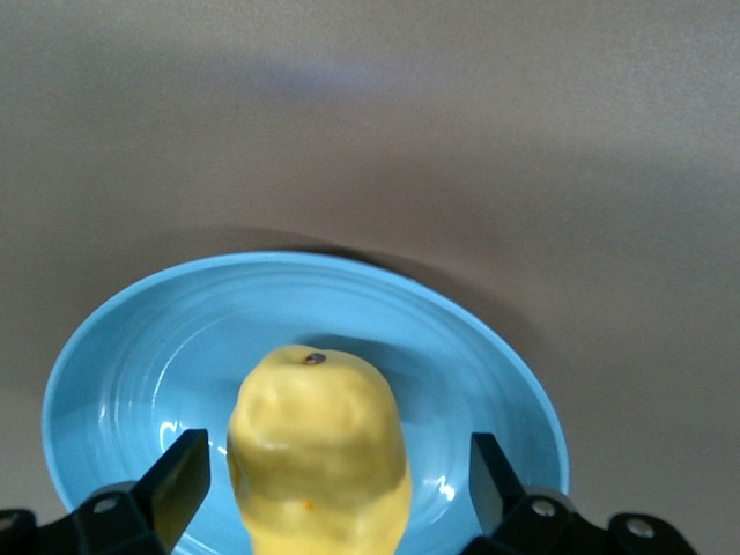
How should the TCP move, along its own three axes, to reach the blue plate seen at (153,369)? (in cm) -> left 7.6 / up 2.2 / forward 1.6
